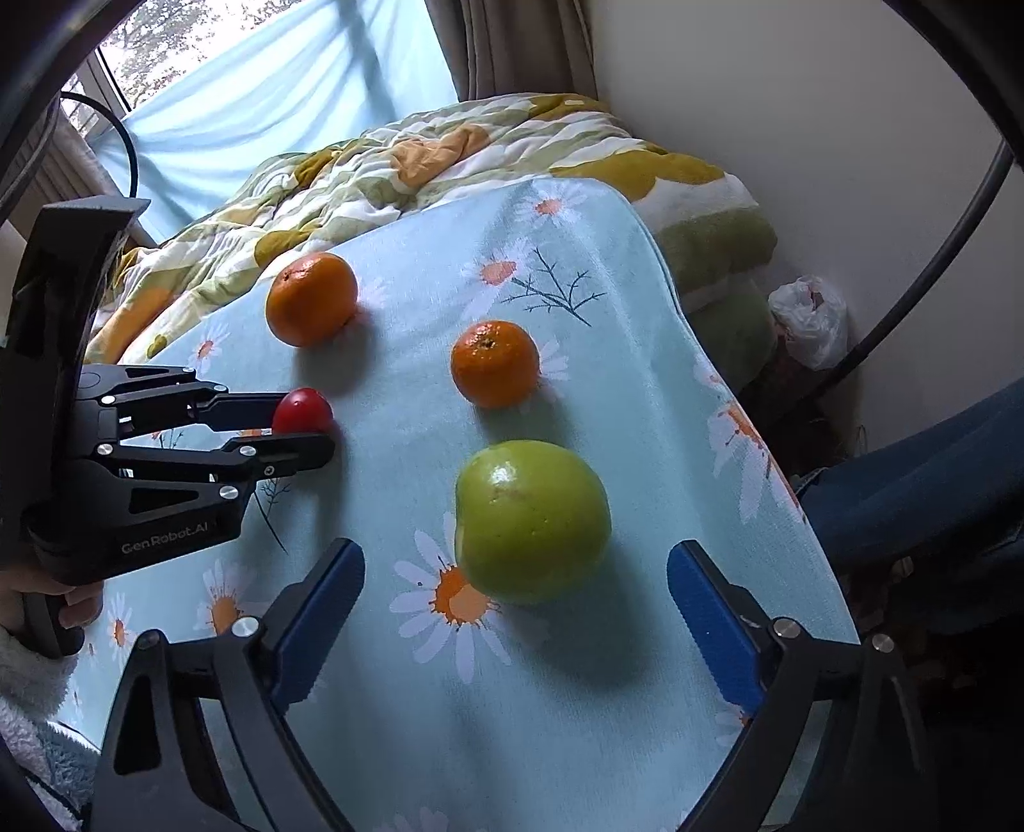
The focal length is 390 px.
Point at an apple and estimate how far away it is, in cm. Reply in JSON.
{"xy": [530, 520], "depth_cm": 10.3}
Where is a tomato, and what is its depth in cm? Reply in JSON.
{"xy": [300, 411], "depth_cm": 16.3}
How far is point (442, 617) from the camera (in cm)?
13.9
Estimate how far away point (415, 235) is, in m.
0.246
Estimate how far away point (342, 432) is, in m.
0.184
